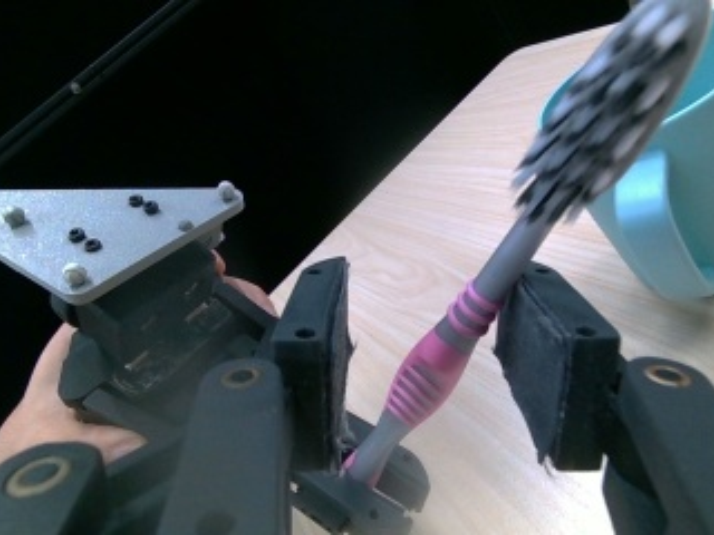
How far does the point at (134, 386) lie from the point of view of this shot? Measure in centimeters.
Roughly 17.0cm
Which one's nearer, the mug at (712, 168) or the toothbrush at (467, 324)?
The toothbrush
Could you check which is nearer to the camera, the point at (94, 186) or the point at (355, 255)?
The point at (355, 255)
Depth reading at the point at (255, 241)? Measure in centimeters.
Roughly 124.9cm
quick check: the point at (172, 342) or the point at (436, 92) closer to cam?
The point at (172, 342)
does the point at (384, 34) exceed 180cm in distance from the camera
Nope
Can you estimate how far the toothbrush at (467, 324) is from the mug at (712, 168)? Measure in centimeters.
Roughly 14.1cm
